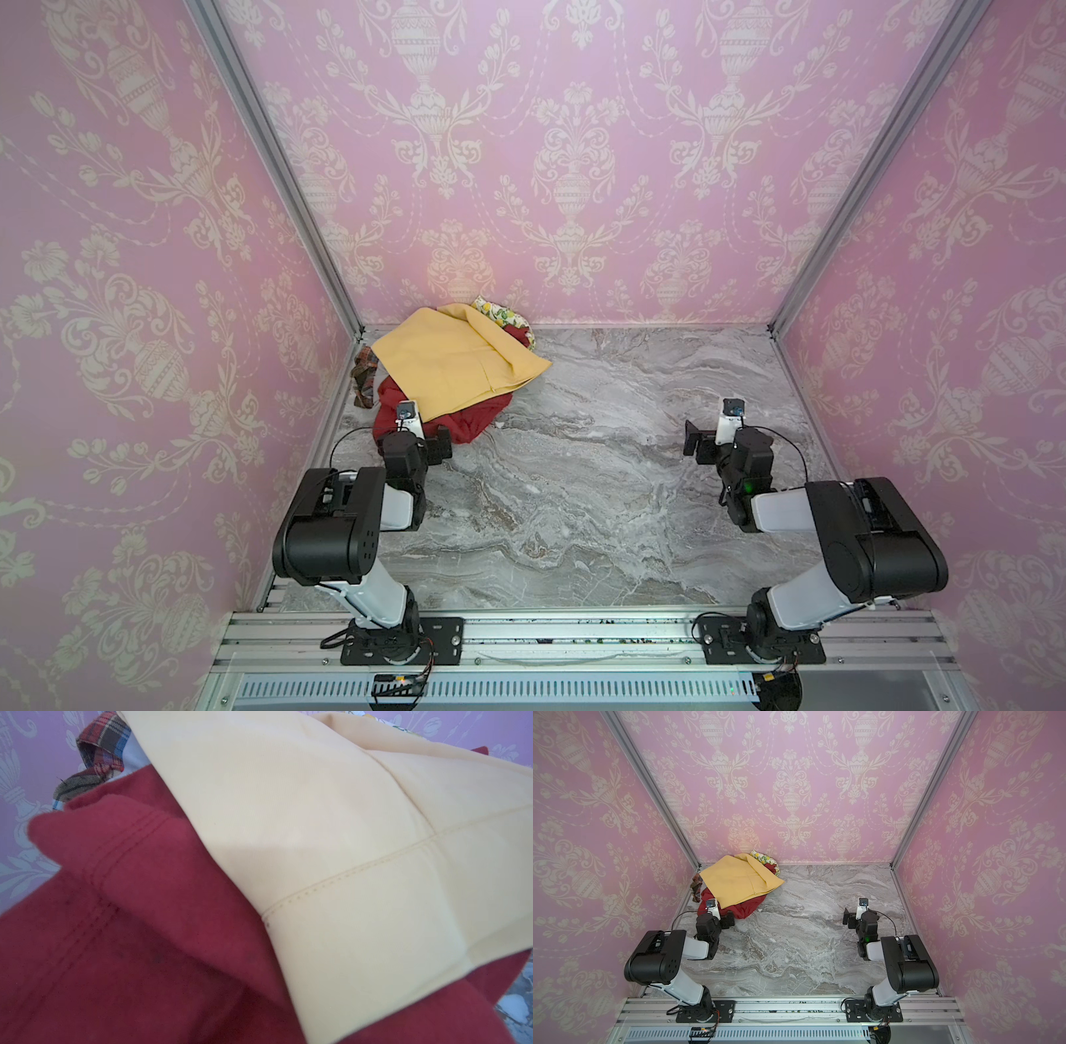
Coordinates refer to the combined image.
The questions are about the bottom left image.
The mustard-yellow cloth near (334,833) — depth? No need to be exact.
=> I'd estimate 83 millimetres.
What distance is point (372,785) from the camera at? No need to be exact.
=> I'd estimate 103 millimetres.
Is point (215,795) more than 70 millimetres from where the picture was taken?
=> Yes
Where along the depth axis is point (163,750), counting from the camera? No need to be exact.
=> Point (163,750) sits about 107 millimetres away.
Along the viewing direction, how far away is point (187,807)? No need to be exact.
=> 84 millimetres, roughly.
